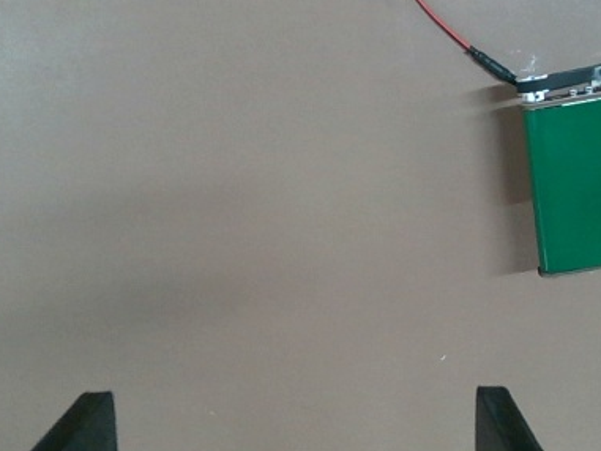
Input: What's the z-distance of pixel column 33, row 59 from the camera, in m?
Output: Approx. 0.573m.
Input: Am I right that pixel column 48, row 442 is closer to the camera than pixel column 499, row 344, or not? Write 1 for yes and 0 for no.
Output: 1
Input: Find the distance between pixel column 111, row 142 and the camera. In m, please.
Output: Approx. 0.592m.
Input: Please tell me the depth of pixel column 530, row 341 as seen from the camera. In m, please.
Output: Approx. 0.632m.
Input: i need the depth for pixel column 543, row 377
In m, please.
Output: Approx. 0.642m.
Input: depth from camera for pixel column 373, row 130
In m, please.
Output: Approx. 0.578m.
